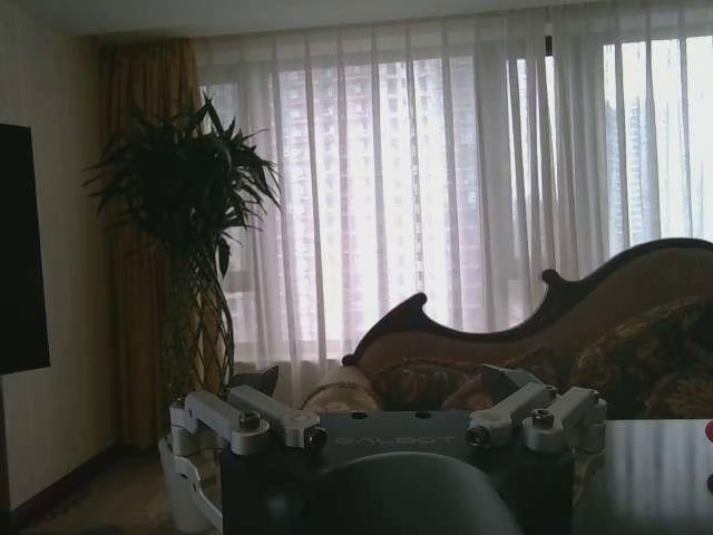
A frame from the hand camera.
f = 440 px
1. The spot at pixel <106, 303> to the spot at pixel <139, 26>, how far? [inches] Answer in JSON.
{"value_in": 57.4}
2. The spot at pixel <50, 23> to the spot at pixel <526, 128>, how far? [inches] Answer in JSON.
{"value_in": 96.4}
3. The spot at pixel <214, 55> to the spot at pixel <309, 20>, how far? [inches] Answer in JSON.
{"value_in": 25.7}
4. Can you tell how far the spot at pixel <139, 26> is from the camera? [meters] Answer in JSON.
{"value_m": 2.156}
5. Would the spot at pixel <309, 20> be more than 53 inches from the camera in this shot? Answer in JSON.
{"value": true}
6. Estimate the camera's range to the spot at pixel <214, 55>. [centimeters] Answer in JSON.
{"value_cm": 254.4}
